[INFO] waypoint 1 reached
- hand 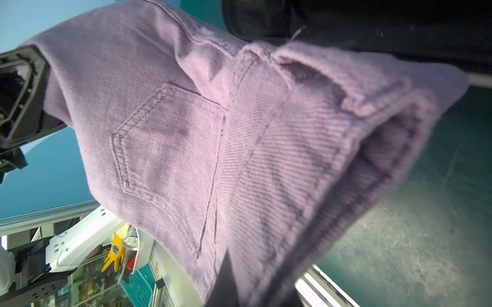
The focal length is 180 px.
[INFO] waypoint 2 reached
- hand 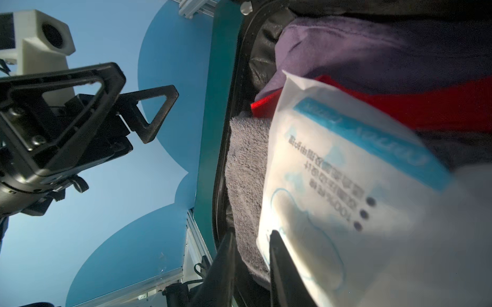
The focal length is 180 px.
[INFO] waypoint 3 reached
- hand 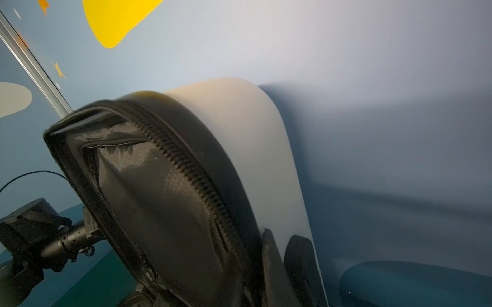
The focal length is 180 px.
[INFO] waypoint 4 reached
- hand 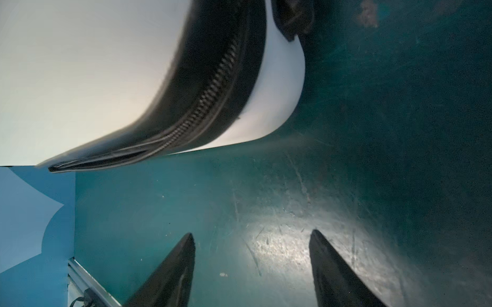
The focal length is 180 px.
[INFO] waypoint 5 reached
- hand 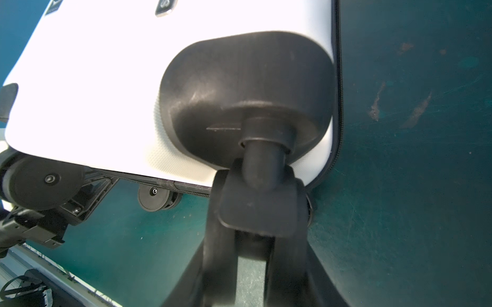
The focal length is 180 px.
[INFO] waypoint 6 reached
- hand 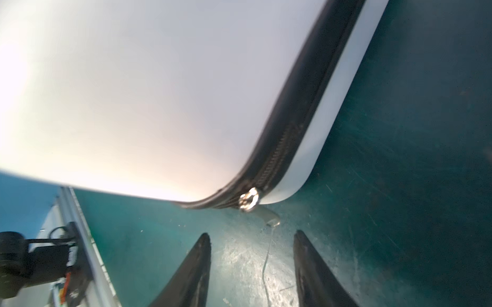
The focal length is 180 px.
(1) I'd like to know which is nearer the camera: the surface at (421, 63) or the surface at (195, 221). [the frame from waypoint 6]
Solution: The surface at (421, 63).
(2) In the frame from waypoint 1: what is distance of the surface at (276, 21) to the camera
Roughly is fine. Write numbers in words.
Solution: Nine inches.
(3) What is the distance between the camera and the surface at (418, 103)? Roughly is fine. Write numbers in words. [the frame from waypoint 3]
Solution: Five inches.
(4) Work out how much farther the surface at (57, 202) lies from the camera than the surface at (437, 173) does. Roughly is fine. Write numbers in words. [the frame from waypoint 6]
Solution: Seventeen inches.
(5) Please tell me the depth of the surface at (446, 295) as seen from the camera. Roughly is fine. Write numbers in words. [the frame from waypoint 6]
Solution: Five inches.
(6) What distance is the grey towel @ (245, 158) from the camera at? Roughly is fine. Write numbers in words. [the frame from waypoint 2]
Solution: Eight inches.
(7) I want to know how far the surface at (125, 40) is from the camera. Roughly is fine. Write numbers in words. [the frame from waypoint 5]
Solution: Four inches.
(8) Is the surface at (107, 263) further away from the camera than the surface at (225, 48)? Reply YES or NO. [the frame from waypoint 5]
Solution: YES.
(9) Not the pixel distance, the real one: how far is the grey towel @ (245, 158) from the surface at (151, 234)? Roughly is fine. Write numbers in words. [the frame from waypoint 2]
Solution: Twenty-nine inches.
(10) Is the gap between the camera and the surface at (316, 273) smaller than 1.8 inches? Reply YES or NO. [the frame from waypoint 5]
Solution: NO.
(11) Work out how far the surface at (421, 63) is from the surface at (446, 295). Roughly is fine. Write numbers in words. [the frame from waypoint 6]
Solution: Seven inches.
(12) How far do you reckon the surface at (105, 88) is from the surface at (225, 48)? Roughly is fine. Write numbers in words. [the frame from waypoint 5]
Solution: Four inches.
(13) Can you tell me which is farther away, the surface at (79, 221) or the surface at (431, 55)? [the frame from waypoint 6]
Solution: The surface at (79, 221).
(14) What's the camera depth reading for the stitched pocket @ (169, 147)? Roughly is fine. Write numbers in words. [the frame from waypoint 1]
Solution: Six inches.
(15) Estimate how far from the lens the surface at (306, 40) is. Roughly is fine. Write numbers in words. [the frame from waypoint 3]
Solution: Five inches.
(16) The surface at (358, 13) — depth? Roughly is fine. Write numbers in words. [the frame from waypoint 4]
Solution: Five inches.
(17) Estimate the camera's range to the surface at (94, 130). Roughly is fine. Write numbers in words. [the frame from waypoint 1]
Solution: Six inches.
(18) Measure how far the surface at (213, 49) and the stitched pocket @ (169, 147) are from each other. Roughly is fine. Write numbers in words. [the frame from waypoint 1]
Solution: Three inches.
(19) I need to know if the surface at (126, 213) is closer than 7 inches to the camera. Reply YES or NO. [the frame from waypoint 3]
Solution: NO.
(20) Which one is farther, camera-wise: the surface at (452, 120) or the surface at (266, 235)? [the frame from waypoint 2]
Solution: The surface at (266, 235).
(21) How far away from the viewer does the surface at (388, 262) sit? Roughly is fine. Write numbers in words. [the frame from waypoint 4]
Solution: Five inches.
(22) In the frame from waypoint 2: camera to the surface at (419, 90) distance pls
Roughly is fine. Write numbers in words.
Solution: Five inches.
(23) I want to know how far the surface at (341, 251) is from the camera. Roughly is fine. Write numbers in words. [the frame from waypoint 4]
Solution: Five inches.
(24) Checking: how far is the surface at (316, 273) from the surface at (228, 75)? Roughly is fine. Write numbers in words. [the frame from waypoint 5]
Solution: Three inches.
